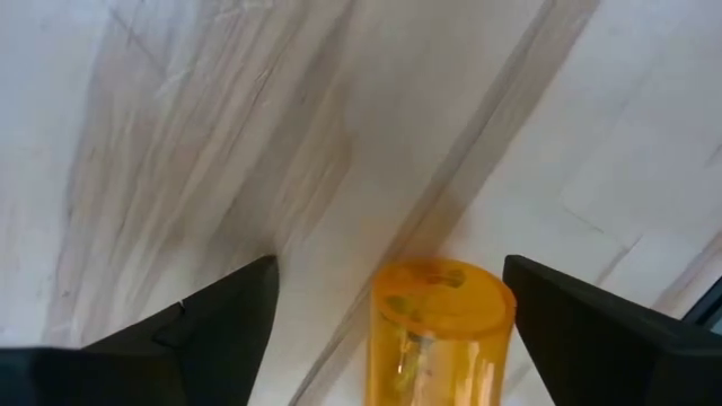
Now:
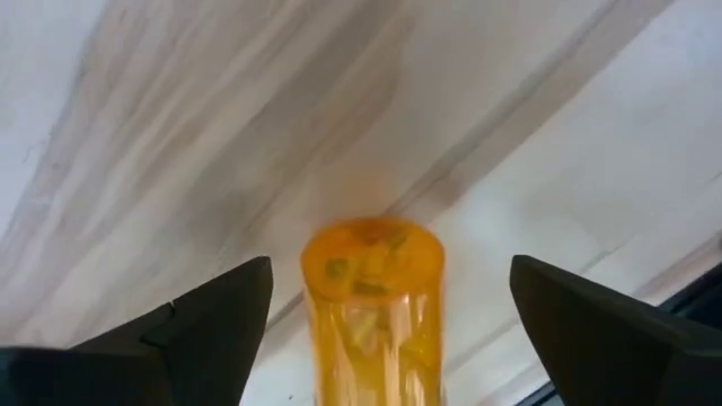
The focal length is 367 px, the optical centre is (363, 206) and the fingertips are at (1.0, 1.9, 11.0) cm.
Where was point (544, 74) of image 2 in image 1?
[498, 93]
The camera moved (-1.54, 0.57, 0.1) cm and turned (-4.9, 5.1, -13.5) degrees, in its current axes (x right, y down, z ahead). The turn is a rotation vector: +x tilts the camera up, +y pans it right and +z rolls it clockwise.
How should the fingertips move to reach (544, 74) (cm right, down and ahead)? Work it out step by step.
Match in image 1: (498, 93)
Lens distortion: small
With the camera's turn undone = (498, 93) rotated by (4.9, -5.1, 13.5) degrees = (491, 93)
Disparity in x = 491 - 544 = -53 px
Pixels from centre = 491 - 363 = 128 px
Depth = (focal length × move right - pixels from centre × move ahead) / disparity = (367 × (-1.54) - 128 × 0.1) / (-53) = (-565.18 - 12.8) / (-53) = -577.98 / (-53) = 10.9 cm
Right of the camera = (x - centre x) × depth / focal length = (544 - 363) × 10.9 / 367 = 5.4 cm
Down from the camera = (y - centre y) × depth / focal length = (74 - 206) × 10.9 / 367 = -3.9 cm
From the fingertips = (right, down, depth) - fingertips = (5.4, -3.9, 10.9) - (1.0, 1.9, 11.0) = (4.4, -5.8, -0.1) cm
Would the fingertips close on that exact spot? no
